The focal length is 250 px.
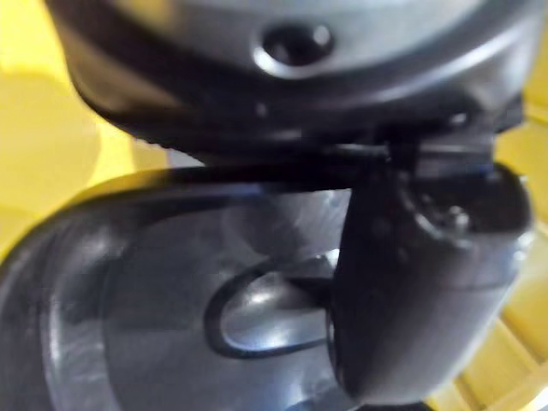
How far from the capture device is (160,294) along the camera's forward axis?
0.084 meters

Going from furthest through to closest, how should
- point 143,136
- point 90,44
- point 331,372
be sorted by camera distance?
point 331,372
point 143,136
point 90,44

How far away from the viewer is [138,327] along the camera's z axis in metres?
0.085

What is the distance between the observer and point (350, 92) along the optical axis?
4.4 cm

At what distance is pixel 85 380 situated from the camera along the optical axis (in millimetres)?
79

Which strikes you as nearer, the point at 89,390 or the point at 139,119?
the point at 139,119

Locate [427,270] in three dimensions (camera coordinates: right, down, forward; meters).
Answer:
(0.025, 0.009, 0.046)

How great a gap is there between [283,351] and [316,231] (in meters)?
0.057

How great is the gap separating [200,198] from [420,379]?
2.77 inches

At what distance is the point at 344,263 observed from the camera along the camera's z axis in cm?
6.5

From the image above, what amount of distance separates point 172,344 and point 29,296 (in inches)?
1.76

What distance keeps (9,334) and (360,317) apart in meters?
0.086

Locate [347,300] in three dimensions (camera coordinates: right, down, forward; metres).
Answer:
(0.015, 0.020, 0.065)

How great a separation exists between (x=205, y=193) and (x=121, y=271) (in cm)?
3.7

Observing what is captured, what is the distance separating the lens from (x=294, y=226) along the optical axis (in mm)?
86

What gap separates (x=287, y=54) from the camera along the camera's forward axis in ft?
0.139

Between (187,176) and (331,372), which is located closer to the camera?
(187,176)

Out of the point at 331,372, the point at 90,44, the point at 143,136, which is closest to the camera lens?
the point at 90,44

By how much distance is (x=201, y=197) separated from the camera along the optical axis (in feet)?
0.233

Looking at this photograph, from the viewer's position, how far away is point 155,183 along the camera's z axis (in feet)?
0.222

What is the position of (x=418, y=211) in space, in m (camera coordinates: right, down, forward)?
(0.023, -0.002, 0.045)

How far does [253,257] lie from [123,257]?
0.129ft

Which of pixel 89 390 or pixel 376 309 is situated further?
pixel 89 390
